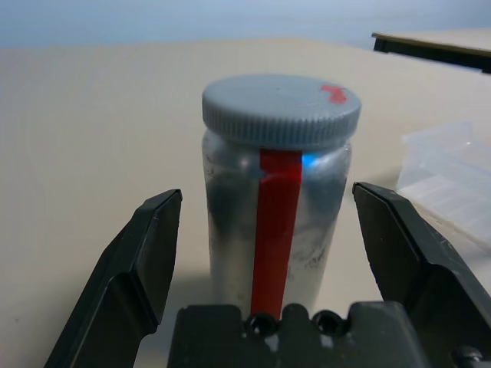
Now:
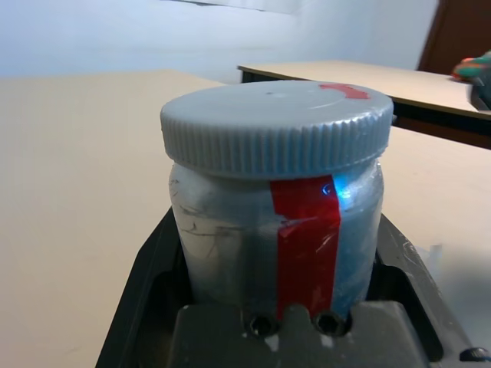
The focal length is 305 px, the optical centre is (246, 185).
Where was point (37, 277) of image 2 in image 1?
hidden
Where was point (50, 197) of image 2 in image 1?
hidden
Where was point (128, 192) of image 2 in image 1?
hidden
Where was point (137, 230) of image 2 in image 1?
hidden
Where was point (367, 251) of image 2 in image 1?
on the gripper
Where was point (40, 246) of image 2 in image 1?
hidden
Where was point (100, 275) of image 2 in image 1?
hidden
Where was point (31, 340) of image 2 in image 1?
hidden
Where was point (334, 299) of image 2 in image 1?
on the gripper
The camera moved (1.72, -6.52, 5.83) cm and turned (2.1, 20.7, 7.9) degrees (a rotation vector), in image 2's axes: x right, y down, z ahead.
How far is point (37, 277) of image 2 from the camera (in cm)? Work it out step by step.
Same point in image 1: hidden, so can't triangulate
Estimated depth: about 20.3 cm
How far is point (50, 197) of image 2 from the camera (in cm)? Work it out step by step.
Same point in image 1: hidden, so can't triangulate
Estimated depth: about 28.2 cm
